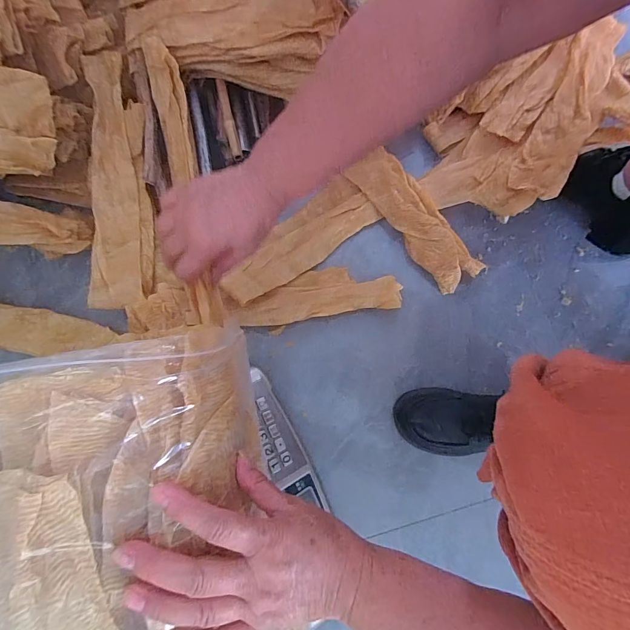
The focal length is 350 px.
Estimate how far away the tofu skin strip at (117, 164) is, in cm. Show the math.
Opposite edges: (115, 51), (122, 309)
Real size ≈ 39.2 cm
Apparent size = √((122 − 115)² + (309 − 51)²) = 258 px
Depth = focal length × real size / apparent size = 350 × 39.2 / 258 = 53.2 cm
